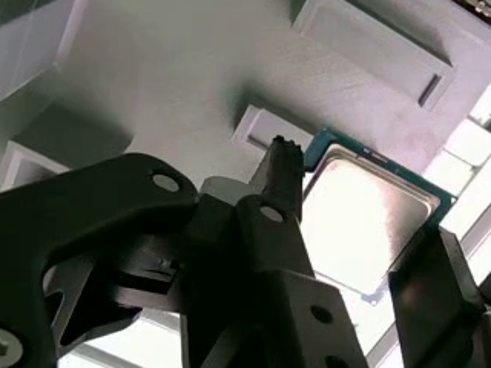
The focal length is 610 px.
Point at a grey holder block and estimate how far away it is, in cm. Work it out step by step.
Pixel: (330, 20)
Endpoints: (304, 4), (445, 90)
Span in the image = √((445 - 304)² + (90 - 4)²) = 165 px
True span ≈ 5.9 cm
Distance = focal length × true span / span in the image = 610 × 5.9 / 165 = 21.8 cm
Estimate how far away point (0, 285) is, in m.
0.07
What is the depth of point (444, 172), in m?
0.26
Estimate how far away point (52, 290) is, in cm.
9.5
